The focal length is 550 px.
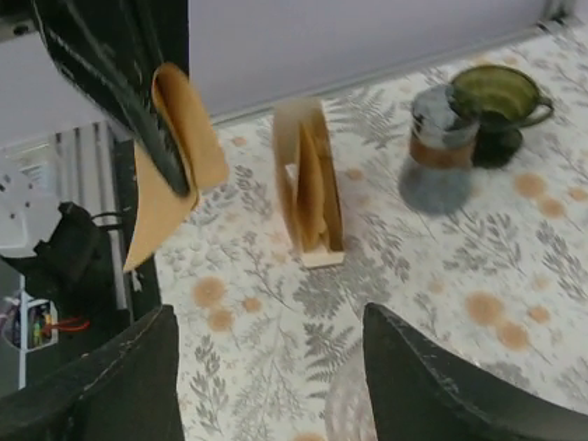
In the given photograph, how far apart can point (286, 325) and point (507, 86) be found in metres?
0.40

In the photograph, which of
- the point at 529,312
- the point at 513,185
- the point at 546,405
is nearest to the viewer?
the point at 546,405

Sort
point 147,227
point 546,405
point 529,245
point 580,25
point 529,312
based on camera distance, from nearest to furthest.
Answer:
point 546,405, point 147,227, point 529,312, point 529,245, point 580,25

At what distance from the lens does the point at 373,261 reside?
632mm

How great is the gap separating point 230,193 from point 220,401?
0.28m

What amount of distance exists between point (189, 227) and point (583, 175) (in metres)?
0.48

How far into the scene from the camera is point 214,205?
2.325 ft

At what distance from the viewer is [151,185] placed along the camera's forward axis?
0.23 metres

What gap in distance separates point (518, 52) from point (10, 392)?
80.8 centimetres

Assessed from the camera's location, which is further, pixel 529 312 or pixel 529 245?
pixel 529 245

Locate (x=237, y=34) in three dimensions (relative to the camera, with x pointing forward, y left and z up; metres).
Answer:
(0.785, 0.081, 0.263)

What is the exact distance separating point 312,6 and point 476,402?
775mm

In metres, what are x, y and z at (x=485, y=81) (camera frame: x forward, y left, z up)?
(0.690, -0.235, 0.170)

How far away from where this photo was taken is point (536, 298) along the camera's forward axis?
0.58 metres

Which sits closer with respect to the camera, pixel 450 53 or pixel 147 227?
pixel 147 227

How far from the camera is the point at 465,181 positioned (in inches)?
25.19

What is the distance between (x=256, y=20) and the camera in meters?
0.78

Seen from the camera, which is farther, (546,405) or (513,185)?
(513,185)

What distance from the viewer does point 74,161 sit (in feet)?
2.57

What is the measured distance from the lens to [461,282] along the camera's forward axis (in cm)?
60.4

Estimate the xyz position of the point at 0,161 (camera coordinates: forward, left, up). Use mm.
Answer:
(474, 258, 52)

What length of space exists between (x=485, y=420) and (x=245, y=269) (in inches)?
22.77

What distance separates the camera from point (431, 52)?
0.91 metres
